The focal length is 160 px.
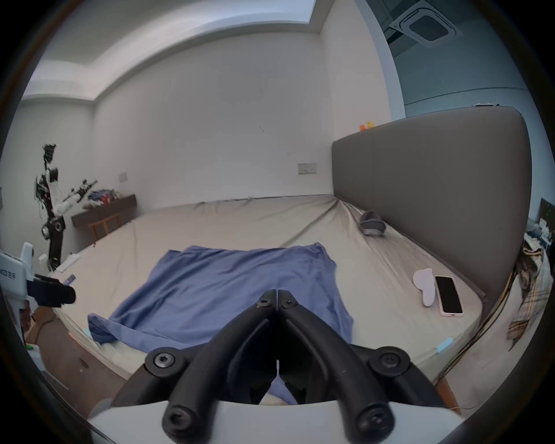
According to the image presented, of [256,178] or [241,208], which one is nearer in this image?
[241,208]

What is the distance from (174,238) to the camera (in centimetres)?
74.7

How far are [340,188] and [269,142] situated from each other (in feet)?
2.447

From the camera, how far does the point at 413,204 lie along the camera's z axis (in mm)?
496

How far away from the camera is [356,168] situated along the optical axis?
0.945 m

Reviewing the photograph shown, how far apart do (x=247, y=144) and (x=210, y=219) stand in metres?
0.798

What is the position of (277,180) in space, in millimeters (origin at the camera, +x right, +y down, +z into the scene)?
(3, -385, 1488)

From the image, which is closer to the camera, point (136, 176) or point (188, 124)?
point (188, 124)

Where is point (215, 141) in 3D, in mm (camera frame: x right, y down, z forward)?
(-581, -759, 1345)

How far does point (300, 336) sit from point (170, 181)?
6.102ft

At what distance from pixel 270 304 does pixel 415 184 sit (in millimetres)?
678

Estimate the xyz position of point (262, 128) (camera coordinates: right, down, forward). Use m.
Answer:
(-0.140, -0.847, 1.318)

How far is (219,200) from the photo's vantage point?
5.047 feet

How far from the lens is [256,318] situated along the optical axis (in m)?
0.073

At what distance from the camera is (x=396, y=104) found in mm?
538

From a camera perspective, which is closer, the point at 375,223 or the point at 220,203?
the point at 375,223

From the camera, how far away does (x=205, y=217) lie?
1.054m

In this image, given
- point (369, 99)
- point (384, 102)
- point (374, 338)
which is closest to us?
point (374, 338)

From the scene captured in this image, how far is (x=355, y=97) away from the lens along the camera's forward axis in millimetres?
821

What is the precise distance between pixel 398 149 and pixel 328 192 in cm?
99.4

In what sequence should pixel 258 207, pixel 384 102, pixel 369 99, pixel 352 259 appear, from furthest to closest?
pixel 258 207 > pixel 369 99 > pixel 384 102 > pixel 352 259

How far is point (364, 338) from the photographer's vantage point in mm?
230

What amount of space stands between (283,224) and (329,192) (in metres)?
0.891
